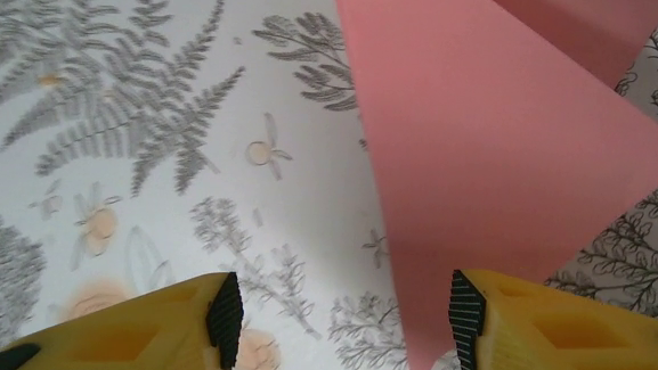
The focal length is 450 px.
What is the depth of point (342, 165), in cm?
14.3
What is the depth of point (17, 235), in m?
0.173
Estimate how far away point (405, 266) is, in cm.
13.4
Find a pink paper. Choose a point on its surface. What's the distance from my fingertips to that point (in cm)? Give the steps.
Where the fingertips would meet: pixel (346, 291), depth ≈ 9.3 cm
Pink paper: pixel (509, 156), depth ≈ 12.9 cm
Ahead = object depth − fingertip depth = 12.9 − 9.3 = 3.6 cm
Right of the fingertips ≈ 4.8 cm
Down from the fingertips ≈ -2.6 cm
Straight-line distance = √(ahead² + right² + down²) = √(3.6² + 4.8² + (-2.6)²) = 6.5 cm
